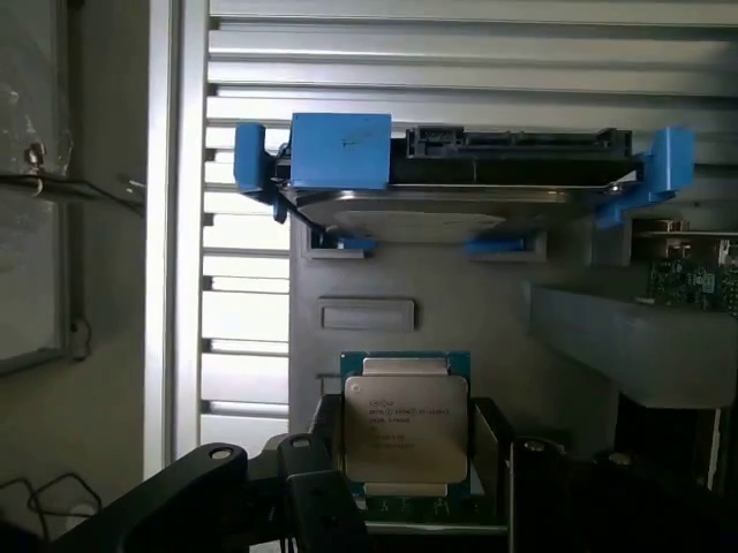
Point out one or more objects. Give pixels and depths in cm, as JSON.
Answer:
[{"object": "small square silvery cpu", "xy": [404, 421], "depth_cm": 13.9}]

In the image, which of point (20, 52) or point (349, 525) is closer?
point (349, 525)

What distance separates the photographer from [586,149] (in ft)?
0.395

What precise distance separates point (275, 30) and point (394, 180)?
21.2 centimetres

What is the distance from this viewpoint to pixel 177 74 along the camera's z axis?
0.284 m

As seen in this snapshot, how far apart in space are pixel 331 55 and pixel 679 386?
0.250m

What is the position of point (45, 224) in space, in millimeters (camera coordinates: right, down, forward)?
(-727, -131, 1012)

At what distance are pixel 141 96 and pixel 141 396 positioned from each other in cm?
74.6

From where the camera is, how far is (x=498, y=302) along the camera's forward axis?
27.0 cm

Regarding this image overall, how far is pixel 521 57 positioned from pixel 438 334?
0.574 ft

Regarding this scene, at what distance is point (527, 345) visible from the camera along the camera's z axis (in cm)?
27.0

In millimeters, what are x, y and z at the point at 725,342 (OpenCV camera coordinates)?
(105, 18, 131)

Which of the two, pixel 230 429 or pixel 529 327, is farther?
pixel 230 429

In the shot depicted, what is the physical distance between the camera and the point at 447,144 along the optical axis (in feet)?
0.401

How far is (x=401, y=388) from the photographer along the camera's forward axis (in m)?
0.140

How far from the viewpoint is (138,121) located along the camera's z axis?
43.29 inches

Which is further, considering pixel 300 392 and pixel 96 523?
pixel 300 392

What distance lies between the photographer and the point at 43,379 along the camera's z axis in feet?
3.792
